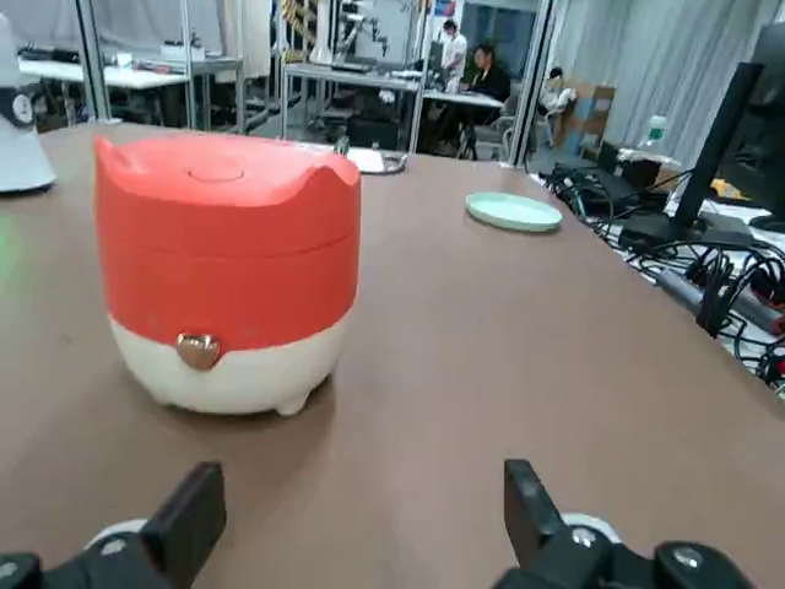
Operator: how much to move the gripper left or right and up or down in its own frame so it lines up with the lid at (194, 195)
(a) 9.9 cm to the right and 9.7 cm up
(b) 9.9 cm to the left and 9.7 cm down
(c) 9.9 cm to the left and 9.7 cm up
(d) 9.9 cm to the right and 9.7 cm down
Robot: c
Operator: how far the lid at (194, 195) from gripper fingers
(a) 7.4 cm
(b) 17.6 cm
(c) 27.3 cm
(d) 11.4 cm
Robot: b
